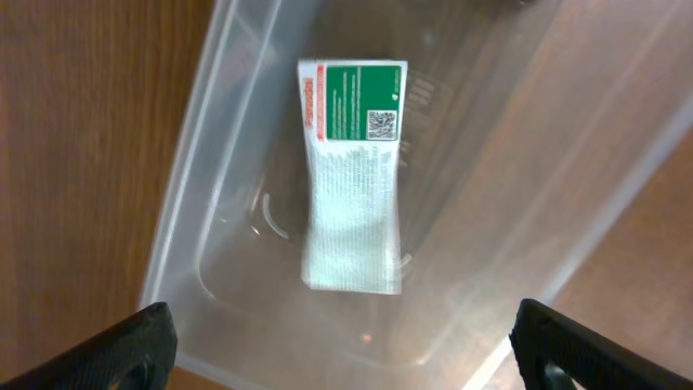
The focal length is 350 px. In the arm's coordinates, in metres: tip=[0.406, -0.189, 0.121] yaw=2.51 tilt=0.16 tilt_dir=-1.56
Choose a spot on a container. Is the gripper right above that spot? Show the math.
Container: at (539, 140)
Going straight down, the gripper lands at: (363, 205)
Gap right in the image ≈ 0.097 m
Gap up in the image ≈ 0.030 m
Image right, in the arm's axes = (cos(yaw), sin(yaw)) = (cos(2.51), sin(2.51)) = (-0.807, 0.590)
Image up, in the arm's axes = (-sin(yaw), cos(yaw)) = (-0.590, -0.807)
Move = gap right × image right + gap up × image up = 0.097 × (-0.807, 0.590) + 0.030 × (-0.590, -0.807) = (-0.096, 0.033) m
New position = tip + move = (0.406, -0.189) + (-0.096, 0.033) = (0.310, -0.156) m
Length of the move = √((-0.096)² + 0.033²) = 0.102 m
Lined up (within 0.02 m)? 0.102 ≥ 0.02, so no
